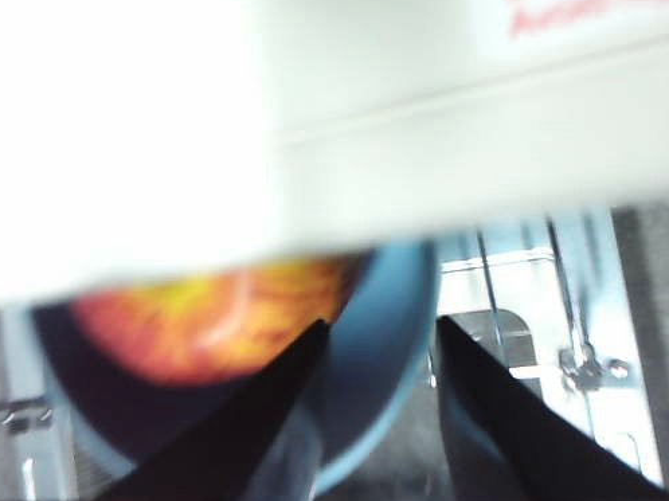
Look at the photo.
Quick sanity check: is the apple closer than 0.07 meters to the end effector tips?
yes
